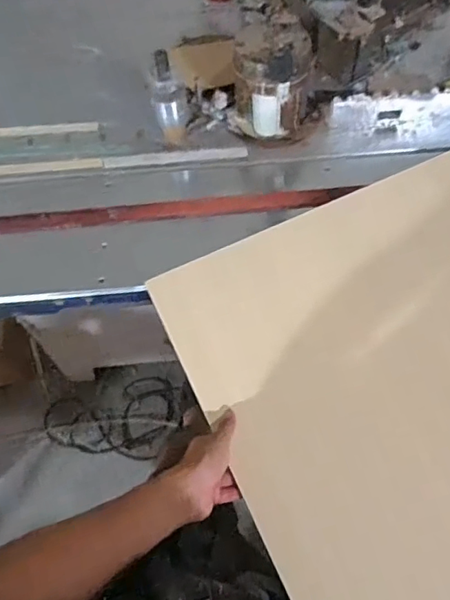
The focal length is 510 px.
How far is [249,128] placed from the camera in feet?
2.86

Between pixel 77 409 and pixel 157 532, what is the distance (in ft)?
3.53

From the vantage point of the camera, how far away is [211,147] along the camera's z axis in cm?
87.0

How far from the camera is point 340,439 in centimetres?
62.4

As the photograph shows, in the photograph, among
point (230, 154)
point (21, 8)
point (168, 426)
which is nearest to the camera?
point (230, 154)

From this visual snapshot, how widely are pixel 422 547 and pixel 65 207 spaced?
74.8 cm

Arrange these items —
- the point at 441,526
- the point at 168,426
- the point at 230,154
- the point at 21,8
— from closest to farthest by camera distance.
the point at 441,526, the point at 230,154, the point at 21,8, the point at 168,426

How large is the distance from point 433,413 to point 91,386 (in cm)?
110.2

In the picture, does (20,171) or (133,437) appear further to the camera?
(133,437)

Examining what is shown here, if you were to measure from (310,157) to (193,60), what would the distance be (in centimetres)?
29.7

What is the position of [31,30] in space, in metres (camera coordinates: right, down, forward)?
(-0.393, -0.550, 1.083)

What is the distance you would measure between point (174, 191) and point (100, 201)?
13.0 centimetres

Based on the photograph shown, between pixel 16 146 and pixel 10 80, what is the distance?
0.29m

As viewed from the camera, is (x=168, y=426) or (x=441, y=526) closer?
(x=441, y=526)

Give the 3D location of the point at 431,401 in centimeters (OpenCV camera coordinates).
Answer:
(25.6, 12.6, 62.0)

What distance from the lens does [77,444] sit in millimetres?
1436

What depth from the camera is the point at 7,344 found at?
57.43 inches

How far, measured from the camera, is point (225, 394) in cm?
63.6

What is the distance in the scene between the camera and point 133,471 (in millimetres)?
1376

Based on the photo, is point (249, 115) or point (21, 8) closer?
point (249, 115)

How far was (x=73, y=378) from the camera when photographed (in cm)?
149.0

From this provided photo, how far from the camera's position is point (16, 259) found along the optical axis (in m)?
1.08

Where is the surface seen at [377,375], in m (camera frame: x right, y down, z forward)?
(0.194, 0.096, 0.637)
